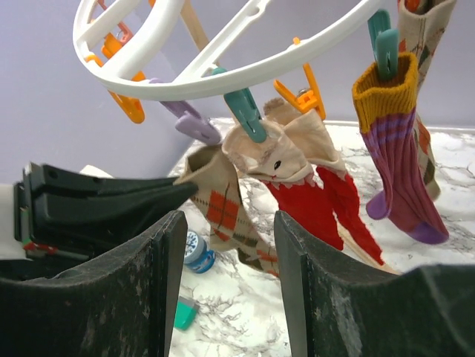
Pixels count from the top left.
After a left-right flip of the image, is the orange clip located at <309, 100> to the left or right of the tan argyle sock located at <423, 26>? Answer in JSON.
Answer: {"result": "right"}
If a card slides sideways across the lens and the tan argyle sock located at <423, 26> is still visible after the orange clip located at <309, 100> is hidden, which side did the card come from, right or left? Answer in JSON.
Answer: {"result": "left"}
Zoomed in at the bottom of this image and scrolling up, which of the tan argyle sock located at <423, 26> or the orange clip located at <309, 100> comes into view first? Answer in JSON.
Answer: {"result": "the orange clip"}
